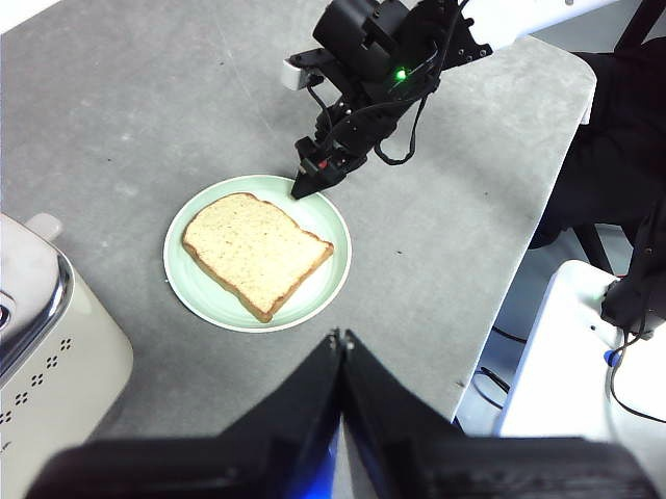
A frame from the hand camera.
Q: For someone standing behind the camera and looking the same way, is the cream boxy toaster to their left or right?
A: left
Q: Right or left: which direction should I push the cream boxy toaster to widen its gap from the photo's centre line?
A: left
